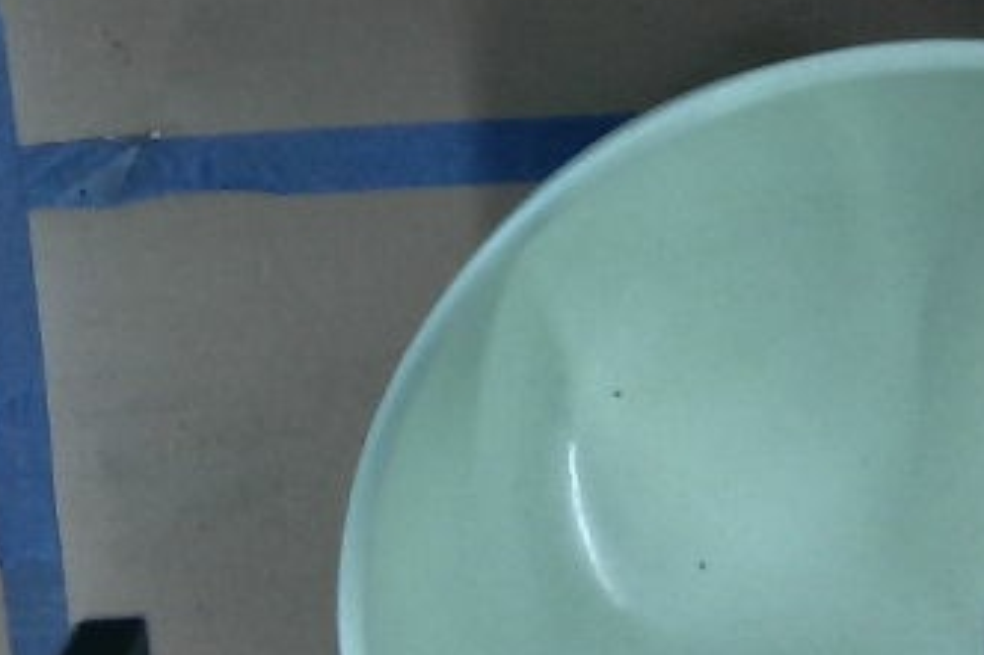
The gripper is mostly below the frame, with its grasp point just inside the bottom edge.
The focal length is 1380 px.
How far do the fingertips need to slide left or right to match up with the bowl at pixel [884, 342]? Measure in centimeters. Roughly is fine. 5 centimeters to the right, more or less.
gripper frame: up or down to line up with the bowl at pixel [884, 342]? Move the gripper up.
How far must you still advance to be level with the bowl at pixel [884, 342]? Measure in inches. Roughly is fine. Roughly 2 inches ahead of the tips.
